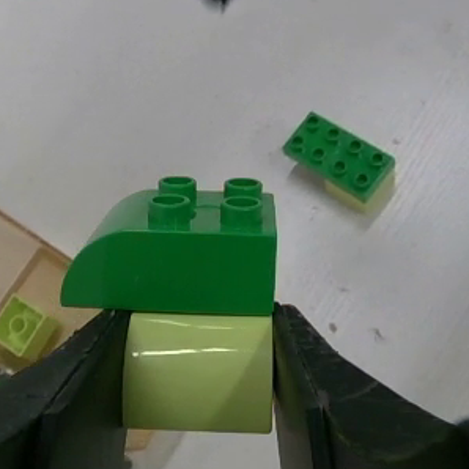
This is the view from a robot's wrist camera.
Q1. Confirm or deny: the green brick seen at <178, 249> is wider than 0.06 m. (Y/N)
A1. N

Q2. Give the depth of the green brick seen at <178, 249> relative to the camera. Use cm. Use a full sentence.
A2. Relative to the camera, the green brick seen at <178, 249> sits at a depth of 13.2 cm.

